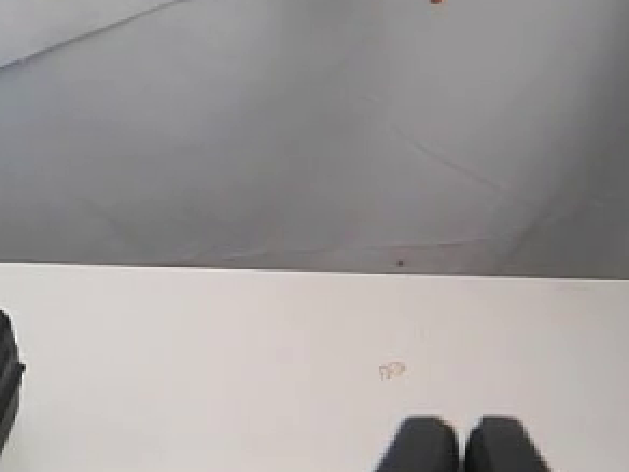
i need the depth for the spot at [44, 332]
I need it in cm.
63.0 cm
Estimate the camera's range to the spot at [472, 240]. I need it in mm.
1006 mm
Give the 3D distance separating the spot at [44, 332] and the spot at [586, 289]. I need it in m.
0.345 m
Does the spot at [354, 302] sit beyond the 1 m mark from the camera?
no
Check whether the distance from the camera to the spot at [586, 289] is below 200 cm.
yes
